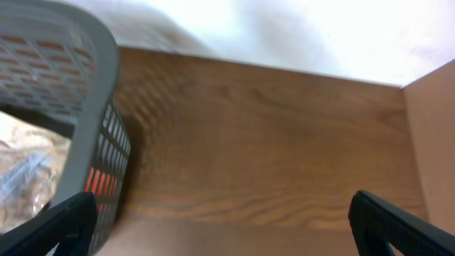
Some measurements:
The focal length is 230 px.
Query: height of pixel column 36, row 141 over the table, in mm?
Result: ~69 millimeters
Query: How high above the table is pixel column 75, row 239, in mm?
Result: ~360 millimeters
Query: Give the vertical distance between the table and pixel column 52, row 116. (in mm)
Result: ~36 millimeters
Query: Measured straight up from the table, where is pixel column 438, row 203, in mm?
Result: ~18 millimeters
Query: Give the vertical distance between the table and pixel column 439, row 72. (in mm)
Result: ~90 millimeters
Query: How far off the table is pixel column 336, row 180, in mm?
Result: ~0 millimeters
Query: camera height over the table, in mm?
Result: ~461 millimeters
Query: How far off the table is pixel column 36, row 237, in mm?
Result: ~384 millimeters
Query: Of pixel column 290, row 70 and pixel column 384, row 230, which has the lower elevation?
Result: pixel column 290, row 70
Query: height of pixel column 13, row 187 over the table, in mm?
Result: ~71 millimeters
